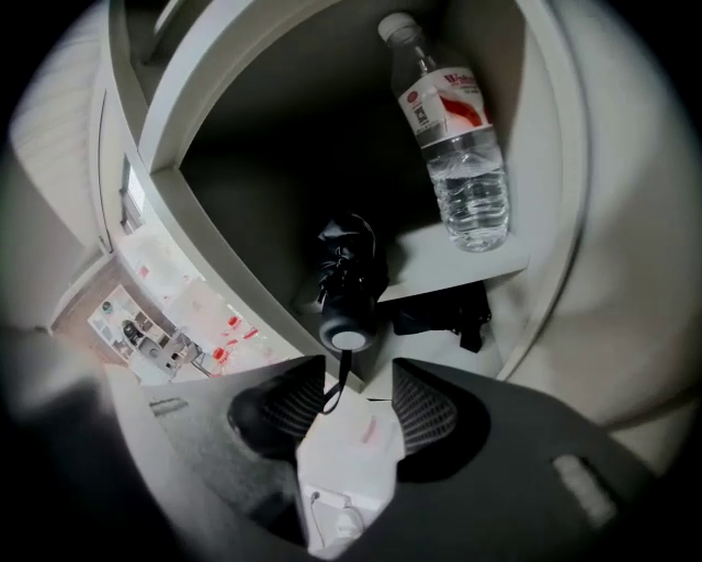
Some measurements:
Query: For this image, determine the depth of the shelf @ (461,258). Tell me briefly. Don't guess: give 'not visible' if it isn't shown.
Result: Its depth is about 14.8 centimetres.
